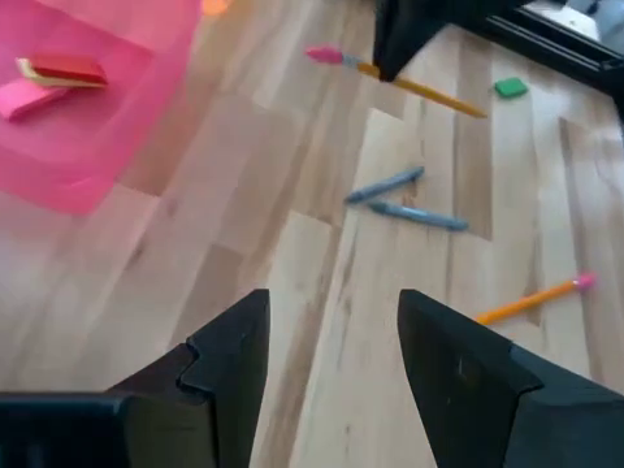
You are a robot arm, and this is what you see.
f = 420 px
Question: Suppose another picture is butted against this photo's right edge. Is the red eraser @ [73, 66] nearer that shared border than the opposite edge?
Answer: no

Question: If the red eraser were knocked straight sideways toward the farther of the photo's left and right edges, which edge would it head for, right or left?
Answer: right

